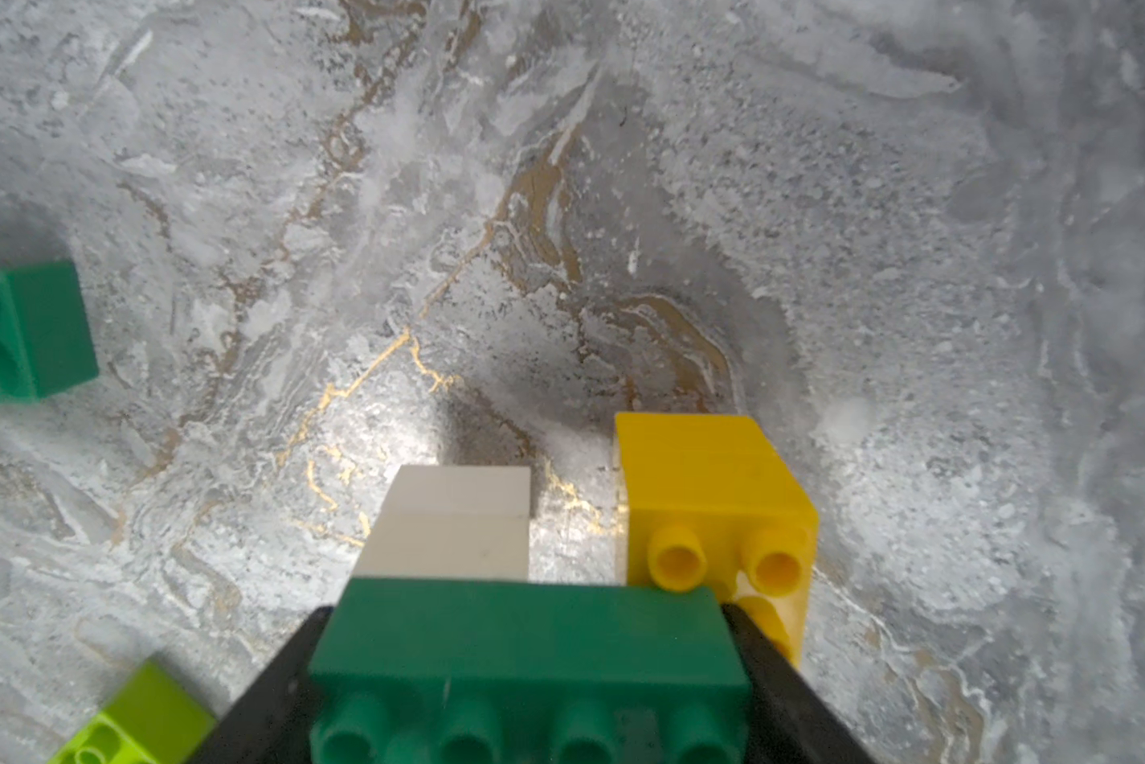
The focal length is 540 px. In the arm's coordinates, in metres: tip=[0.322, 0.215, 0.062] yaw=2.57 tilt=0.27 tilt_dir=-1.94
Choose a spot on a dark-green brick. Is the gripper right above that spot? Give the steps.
Dark-green brick: pixel (528, 661)
Going straight down, the gripper lands at: (545, 488)
Gap right in the image ≈ 0.000 m
Gap up in the image ≈ 0.013 m (measured in the arm's xy plane; from this camera angle, the point appears below the landing spot)
Image right, in the arm's axes = (cos(yaw), sin(yaw)) = (cos(2.57), sin(2.57)) = (-0.841, 0.541)
Image up, in the arm's axes = (-sin(yaw), cos(yaw)) = (-0.541, -0.841)
Move = gap right * image right + gap up * image up = 0.000 * (-0.841, 0.541) + 0.013 * (-0.541, -0.841) = (-0.007, -0.011) m
Goal = tip + move = (0.322, 0.215) + (-0.007, -0.011) = (0.315, 0.204) m
Distance to move = sqrt((-0.007)^2 + (-0.011)^2) = 0.013 m
Lined up (within 0.02 m)? 0.013 < 0.02, so yes
